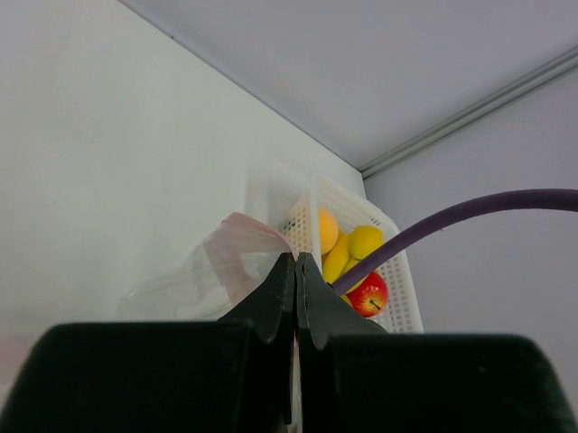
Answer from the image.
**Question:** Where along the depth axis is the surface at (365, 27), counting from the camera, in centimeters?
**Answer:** 59.3

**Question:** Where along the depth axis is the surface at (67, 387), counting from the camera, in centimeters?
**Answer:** 3.0

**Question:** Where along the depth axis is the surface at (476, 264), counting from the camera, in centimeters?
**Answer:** 69.6

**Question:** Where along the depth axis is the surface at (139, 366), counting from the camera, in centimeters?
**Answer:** 3.2

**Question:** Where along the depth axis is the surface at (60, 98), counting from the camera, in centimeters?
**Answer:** 38.4

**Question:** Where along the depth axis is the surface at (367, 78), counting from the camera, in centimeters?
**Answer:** 68.6

